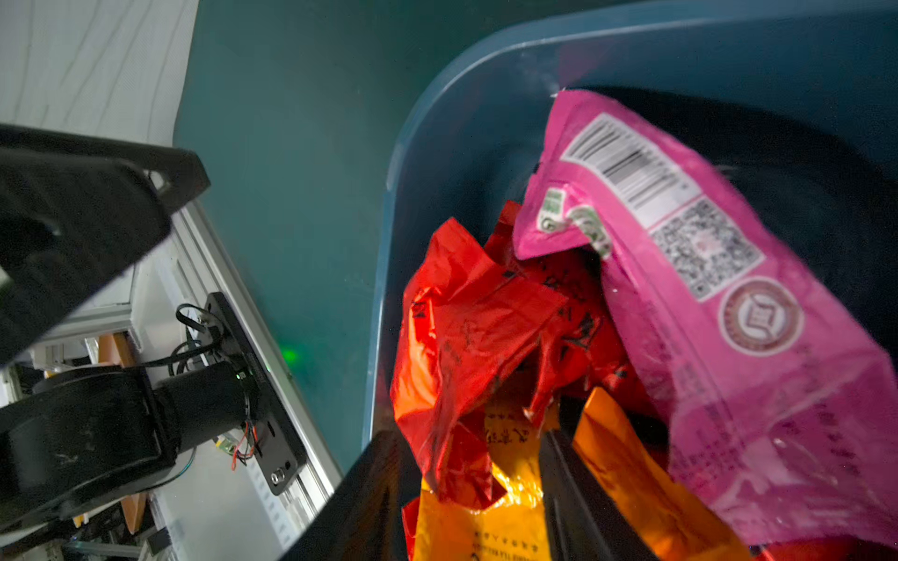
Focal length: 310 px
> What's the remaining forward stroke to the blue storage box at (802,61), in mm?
25 mm
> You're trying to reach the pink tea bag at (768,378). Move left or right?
Right
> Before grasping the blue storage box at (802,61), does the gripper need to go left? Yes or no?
No
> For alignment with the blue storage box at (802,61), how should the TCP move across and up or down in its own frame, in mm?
Right by 82 mm; up by 98 mm
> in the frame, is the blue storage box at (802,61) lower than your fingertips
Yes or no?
No
